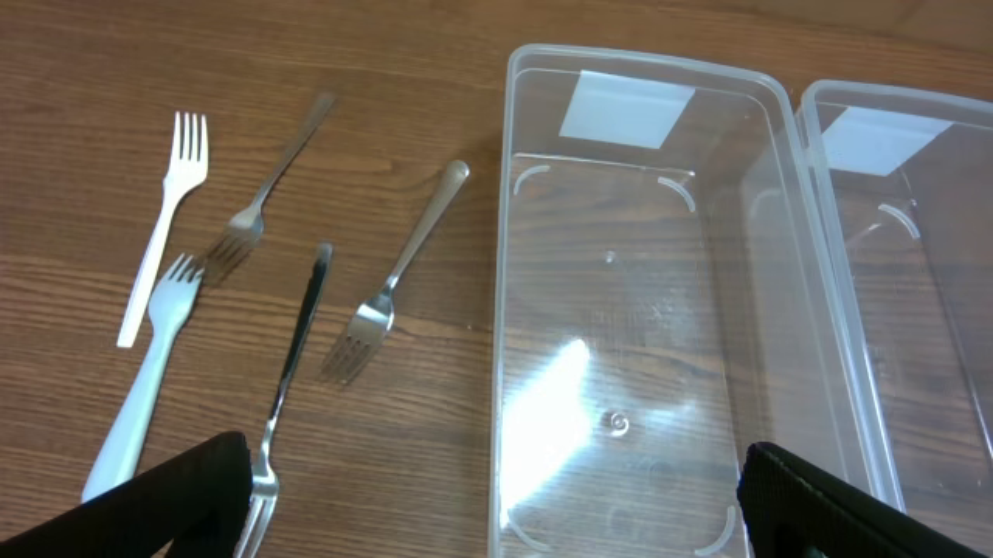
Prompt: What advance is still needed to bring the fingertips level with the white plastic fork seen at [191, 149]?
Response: I'd say 30.4 cm.

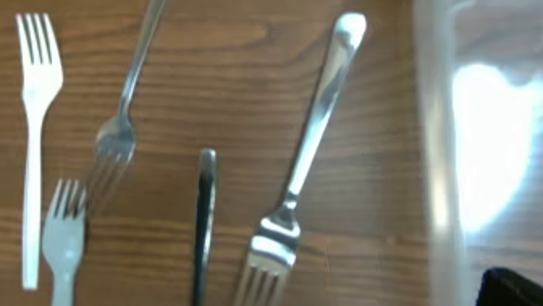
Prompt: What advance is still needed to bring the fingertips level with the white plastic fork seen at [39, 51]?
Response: I'd say 24.9 cm.

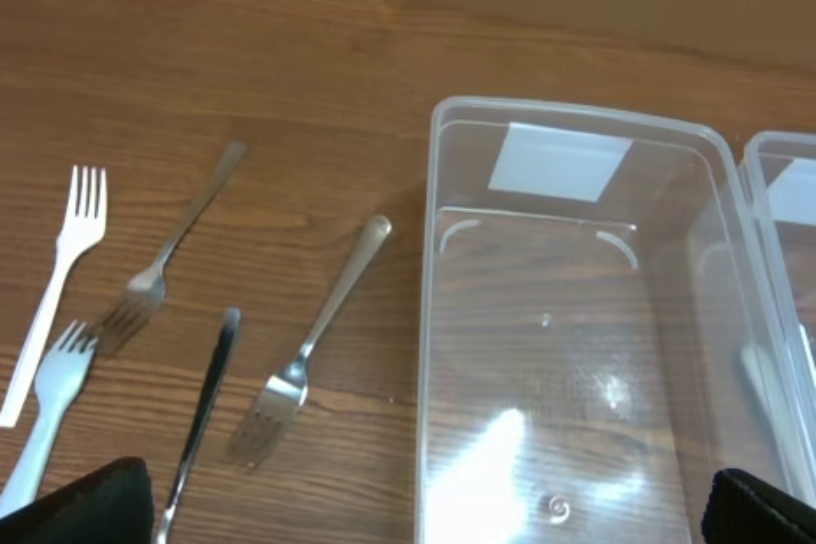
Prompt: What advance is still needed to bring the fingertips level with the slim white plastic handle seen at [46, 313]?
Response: I'd say 23.3 cm.

